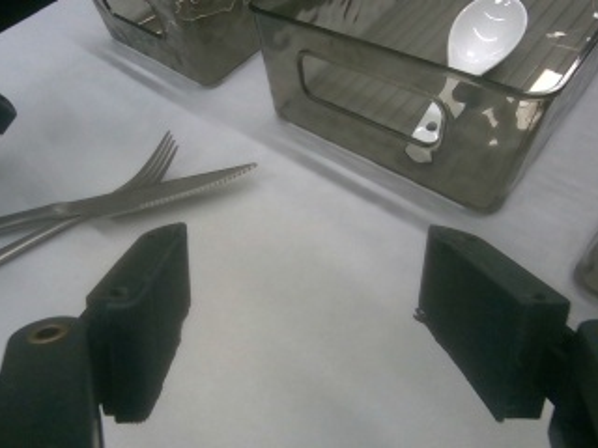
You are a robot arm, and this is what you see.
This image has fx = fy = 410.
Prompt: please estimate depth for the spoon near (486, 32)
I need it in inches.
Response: 10

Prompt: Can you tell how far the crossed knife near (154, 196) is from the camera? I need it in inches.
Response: 9

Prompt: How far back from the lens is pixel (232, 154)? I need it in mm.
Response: 260

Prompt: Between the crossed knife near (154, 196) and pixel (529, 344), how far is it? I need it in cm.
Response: 21

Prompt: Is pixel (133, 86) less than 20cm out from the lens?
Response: no

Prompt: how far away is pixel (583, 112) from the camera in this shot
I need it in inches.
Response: 10

